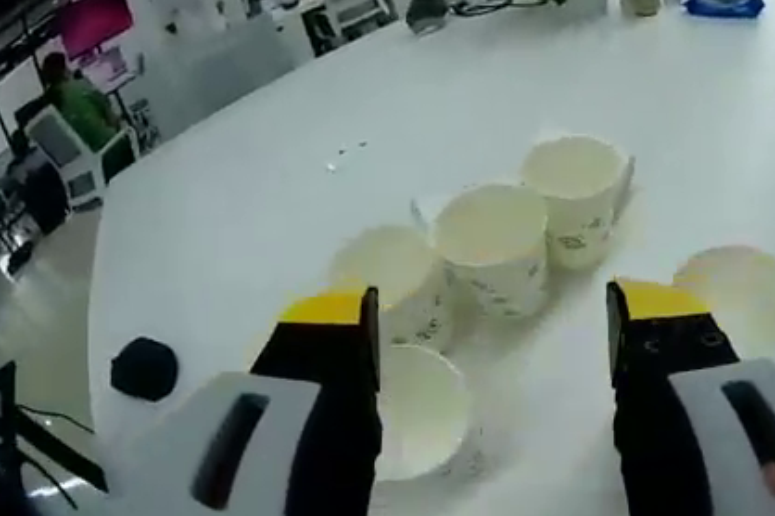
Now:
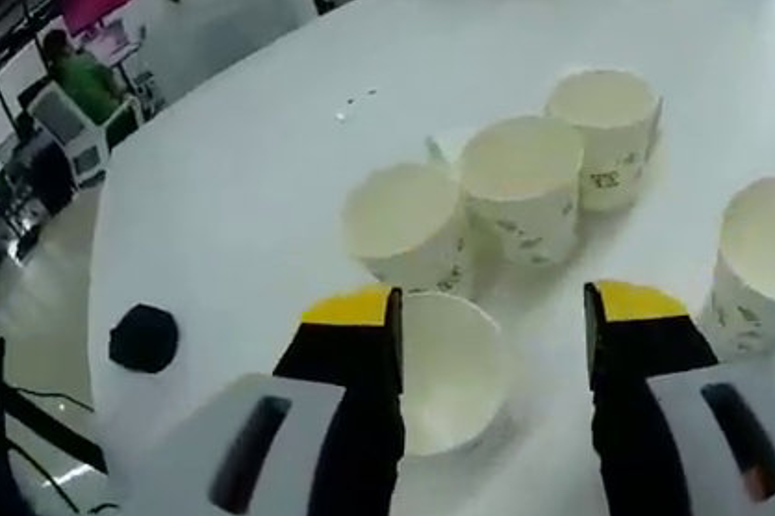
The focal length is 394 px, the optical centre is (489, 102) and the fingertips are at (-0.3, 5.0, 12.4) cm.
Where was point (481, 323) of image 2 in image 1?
[448, 372]
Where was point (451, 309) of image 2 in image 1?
[421, 359]
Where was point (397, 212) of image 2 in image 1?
[380, 272]
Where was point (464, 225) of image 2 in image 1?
[441, 283]
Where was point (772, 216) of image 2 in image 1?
[720, 283]
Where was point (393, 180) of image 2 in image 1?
[377, 242]
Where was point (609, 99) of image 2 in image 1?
[575, 170]
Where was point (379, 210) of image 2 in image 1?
[363, 267]
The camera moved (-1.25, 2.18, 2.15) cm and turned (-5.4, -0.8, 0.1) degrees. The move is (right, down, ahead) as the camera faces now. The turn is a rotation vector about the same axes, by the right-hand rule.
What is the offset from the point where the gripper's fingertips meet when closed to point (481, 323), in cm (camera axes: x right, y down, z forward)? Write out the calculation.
Match in image 1: (448, 372)
Lens distortion: too large to triangulate
Depth ≈ 13.9 cm
Right of the camera ≈ -0.3 cm
Down from the camera ≈ 8.8 cm
From the fingertips = (right, down, depth) - fingertips = (-0.3, 8.8, 13.9) - (-0.3, 5.0, 12.4) = (0.0, 3.8, 1.5) cm
Between the fingers? no
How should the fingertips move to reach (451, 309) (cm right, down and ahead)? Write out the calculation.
Match in image 1: (421, 359)
Lens distortion: too large to triangulate
Depth ≈ 14.6 cm
Right of the camera ≈ -1.6 cm
Down from the camera ≈ 8.5 cm
From the fingertips = (right, down, depth) - fingertips = (-1.6, 8.5, 14.6) - (-0.3, 5.0, 12.4) = (-1.3, 3.5, 2.2) cm
Between the fingers? no
